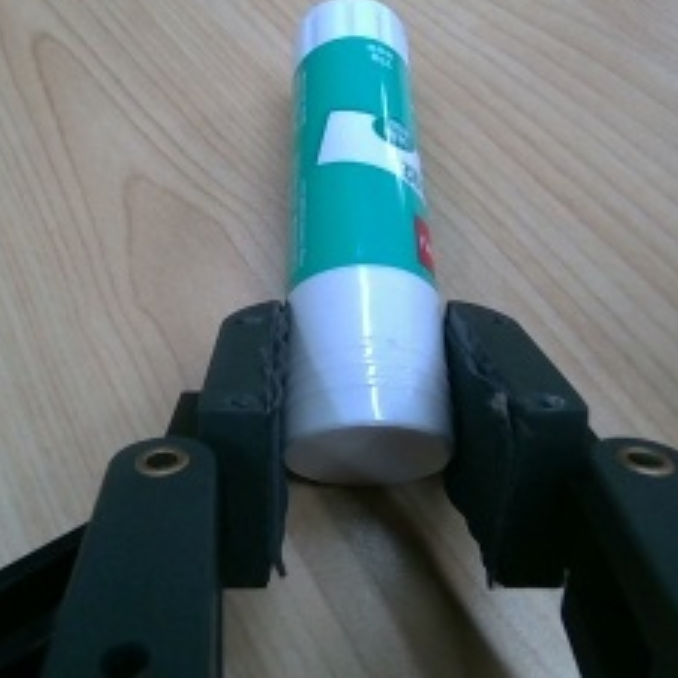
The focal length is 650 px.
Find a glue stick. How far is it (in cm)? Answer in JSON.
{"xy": [367, 382], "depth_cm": 8.2}
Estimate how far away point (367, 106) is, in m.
0.11
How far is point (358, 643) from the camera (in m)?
0.09
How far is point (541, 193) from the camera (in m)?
0.14
